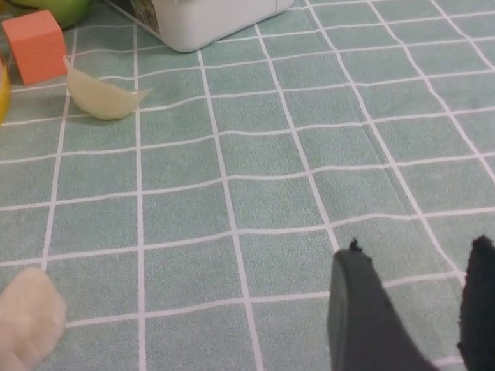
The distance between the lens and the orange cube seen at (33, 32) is 39.1 centimetres.
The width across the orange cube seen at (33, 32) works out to 3.6 centimetres.
